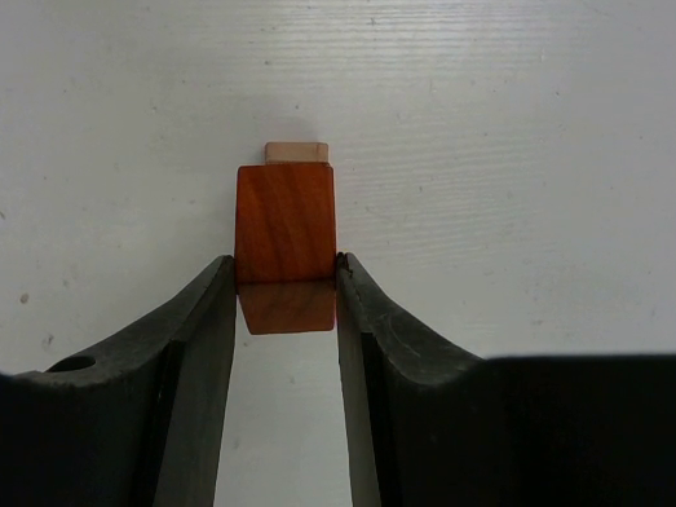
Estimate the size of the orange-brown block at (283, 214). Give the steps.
Actual size ≈ 3.8 cm
Endpoints: (281, 164), (287, 280)
Size in the image = √((287 − 281)² + (280 − 164)²) = 116 px
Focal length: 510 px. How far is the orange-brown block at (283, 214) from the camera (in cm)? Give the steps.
Depth = focal length × actual size / size in the image = 510 × 3.8 / 116 = 16.7 cm
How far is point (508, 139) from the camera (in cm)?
28.0
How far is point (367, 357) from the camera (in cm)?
8.0
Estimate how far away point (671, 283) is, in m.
0.29
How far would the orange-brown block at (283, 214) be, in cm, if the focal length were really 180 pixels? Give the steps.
Depth = focal length × actual size / size in the image = 180 × 3.8 / 116 = 5.9 cm
